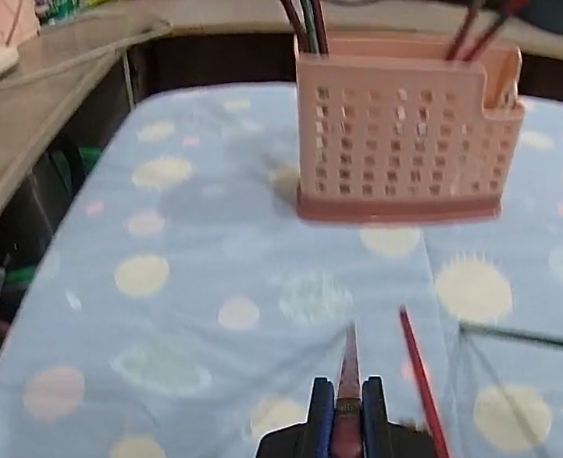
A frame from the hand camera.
Do you have the counter in sight? (yes/no)
=> Yes
What's the depth of pixel (471, 111) in this frame?
=> 339 mm
Not the pixel distance, the real one: how far is pixel (459, 260) from pixel (277, 417)?
=> 195 mm
